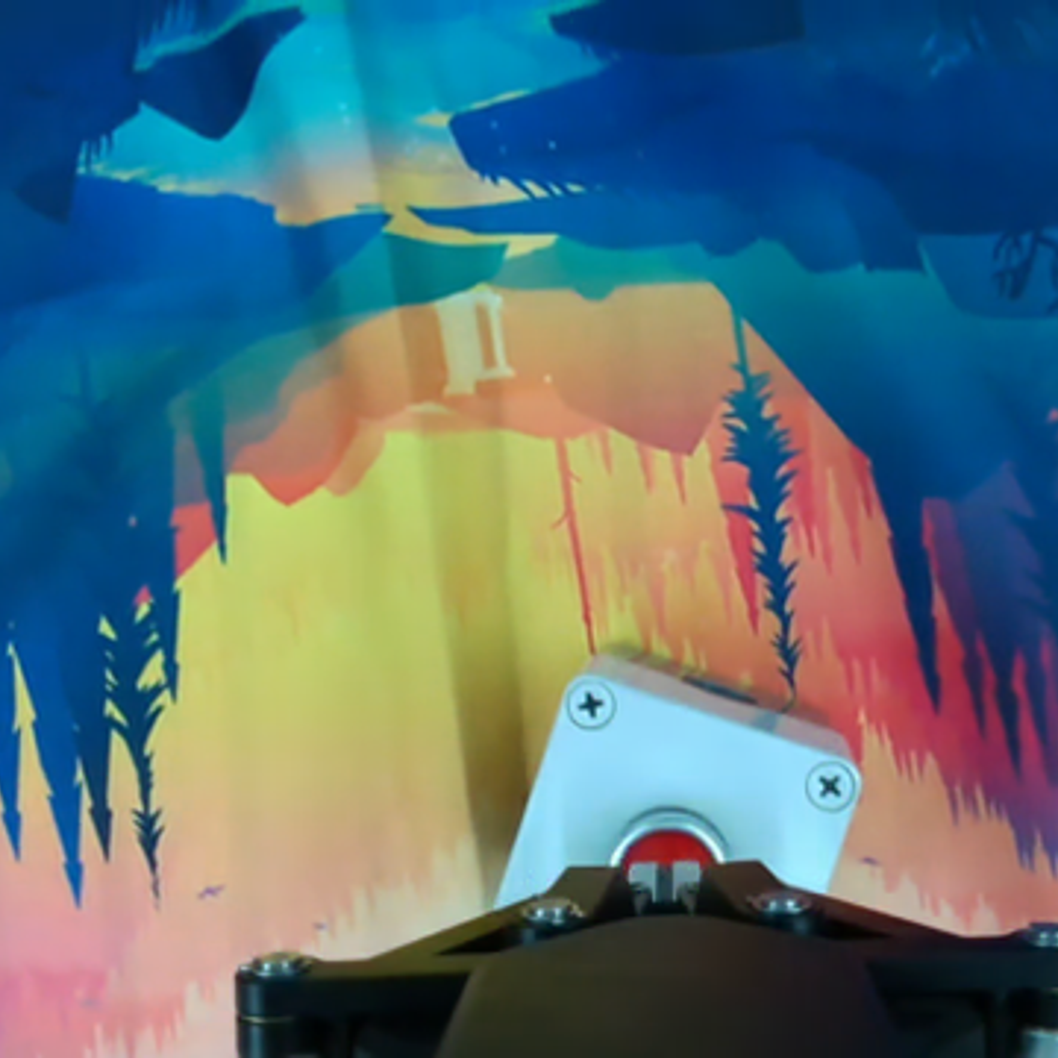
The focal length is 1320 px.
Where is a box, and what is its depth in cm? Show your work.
Position in the image: (671, 792)
Endpoints: (538, 770), (834, 867)
Apparent span = sqrt((834 - 538)^2 + (867 - 770)^2) = 311 px
Physical span: about 7.3 cm
Distance from the camera = focal length * physical span / apparent span = 1320 * 7.3 / 311 = 31.0 cm
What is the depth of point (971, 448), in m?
0.388
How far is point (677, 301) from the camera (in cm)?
39.0
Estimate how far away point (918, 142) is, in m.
0.388
